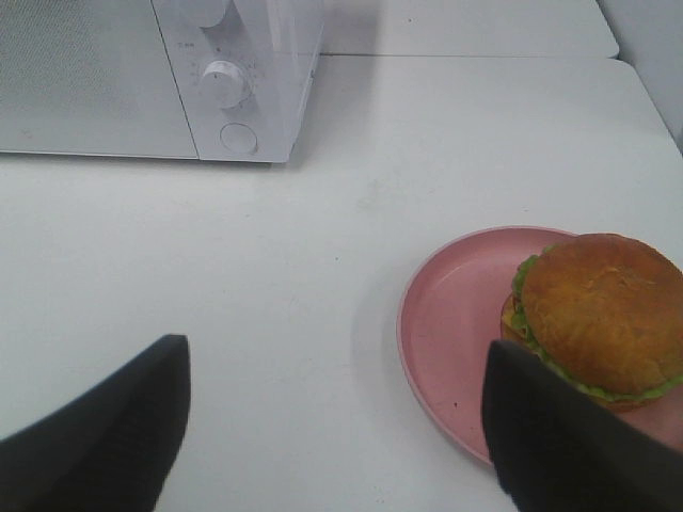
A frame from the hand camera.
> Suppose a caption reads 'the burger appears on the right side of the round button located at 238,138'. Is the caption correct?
yes
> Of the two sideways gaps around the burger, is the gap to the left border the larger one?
yes
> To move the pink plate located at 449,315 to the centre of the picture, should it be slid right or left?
left
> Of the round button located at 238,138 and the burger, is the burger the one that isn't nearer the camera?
no
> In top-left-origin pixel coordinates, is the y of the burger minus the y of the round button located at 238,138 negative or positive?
positive
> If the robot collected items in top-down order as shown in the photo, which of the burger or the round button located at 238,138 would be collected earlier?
the round button
